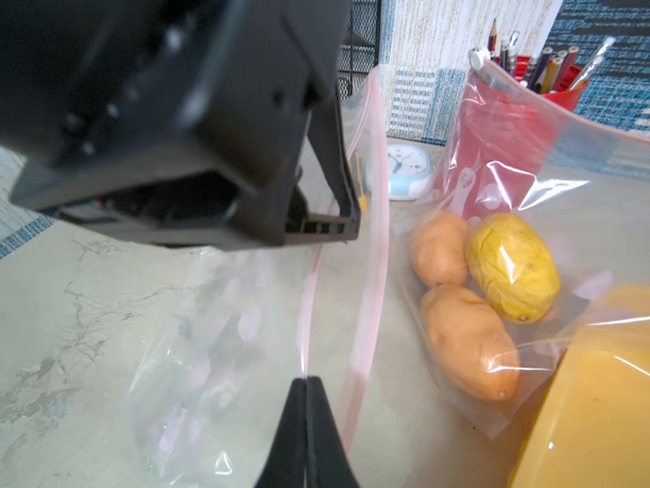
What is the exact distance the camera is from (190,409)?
0.781ft

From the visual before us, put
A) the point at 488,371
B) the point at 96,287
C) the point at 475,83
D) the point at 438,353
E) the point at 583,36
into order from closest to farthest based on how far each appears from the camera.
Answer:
the point at 488,371
the point at 438,353
the point at 475,83
the point at 96,287
the point at 583,36

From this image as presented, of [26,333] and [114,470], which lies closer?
[114,470]

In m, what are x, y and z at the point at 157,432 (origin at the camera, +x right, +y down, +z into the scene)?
(-0.145, 0.151, 0.226)

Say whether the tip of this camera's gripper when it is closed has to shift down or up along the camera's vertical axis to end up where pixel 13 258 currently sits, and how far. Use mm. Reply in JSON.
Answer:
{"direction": "up", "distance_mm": 31}

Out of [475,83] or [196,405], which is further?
[475,83]

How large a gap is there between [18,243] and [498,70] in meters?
0.69

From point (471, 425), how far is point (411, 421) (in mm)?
47

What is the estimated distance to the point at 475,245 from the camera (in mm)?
257

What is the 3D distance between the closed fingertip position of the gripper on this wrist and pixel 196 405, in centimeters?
20.1

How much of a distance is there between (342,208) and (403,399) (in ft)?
0.62

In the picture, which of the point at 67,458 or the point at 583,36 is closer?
the point at 67,458

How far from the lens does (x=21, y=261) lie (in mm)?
355

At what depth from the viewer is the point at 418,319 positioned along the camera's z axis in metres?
0.29

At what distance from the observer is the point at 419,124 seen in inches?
20.93

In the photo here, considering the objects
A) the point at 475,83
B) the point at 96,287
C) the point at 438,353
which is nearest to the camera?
the point at 438,353

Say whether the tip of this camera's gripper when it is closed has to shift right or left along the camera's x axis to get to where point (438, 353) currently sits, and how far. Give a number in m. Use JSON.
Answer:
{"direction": "right", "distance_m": 0.097}

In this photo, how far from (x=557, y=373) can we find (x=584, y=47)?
0.42 meters

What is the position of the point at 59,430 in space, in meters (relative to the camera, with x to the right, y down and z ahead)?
(-0.237, 0.155, 0.227)

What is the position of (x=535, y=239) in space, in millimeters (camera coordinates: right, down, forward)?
(171, -3, 237)

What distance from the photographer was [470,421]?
233mm

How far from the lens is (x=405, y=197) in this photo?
0.41 metres

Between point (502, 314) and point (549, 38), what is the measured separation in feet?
1.28

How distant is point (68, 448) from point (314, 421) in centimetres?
28.6

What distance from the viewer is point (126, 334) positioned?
0.28m

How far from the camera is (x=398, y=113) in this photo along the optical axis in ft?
1.76

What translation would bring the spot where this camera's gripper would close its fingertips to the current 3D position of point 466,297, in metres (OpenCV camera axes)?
(0.125, -0.008, 0.145)
